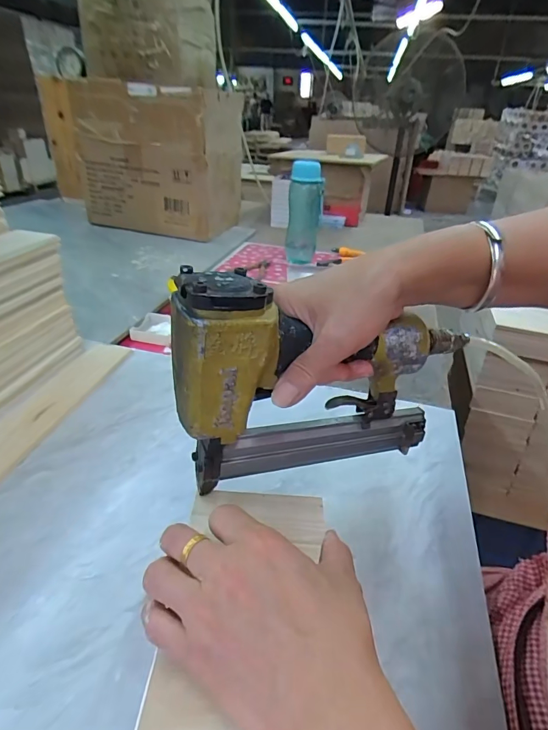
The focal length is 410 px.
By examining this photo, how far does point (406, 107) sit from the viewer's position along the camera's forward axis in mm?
2096

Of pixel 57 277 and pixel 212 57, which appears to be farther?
pixel 212 57

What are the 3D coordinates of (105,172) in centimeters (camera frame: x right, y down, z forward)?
(-45.5, -52.2, 111.5)

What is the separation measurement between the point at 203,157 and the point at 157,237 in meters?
0.245

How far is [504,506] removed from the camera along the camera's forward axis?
0.748 metres

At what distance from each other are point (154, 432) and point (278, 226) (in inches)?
42.78

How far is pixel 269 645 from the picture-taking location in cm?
19.9

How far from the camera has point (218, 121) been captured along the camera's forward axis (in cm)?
105.5

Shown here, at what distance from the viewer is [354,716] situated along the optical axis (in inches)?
6.80

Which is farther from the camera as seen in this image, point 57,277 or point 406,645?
point 57,277

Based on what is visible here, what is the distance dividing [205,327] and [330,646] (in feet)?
0.561

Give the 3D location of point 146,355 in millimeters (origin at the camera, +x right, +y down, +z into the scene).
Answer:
(-190, -14, 615)

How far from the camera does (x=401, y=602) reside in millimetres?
329

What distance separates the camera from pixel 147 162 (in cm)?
106.9

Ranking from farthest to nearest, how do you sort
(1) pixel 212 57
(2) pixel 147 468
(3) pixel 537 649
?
(1) pixel 212 57 → (2) pixel 147 468 → (3) pixel 537 649

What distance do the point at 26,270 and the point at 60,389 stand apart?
15.4cm

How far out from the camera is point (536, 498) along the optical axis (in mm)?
742

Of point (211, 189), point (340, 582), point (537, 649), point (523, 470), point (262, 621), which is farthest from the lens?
point (211, 189)

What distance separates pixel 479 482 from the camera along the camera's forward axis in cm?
77.0

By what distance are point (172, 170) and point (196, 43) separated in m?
0.531

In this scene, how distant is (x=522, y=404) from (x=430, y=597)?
0.460 m

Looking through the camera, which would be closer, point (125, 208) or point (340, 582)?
point (340, 582)

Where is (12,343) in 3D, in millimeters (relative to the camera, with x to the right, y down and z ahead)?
(-330, -27, 521)
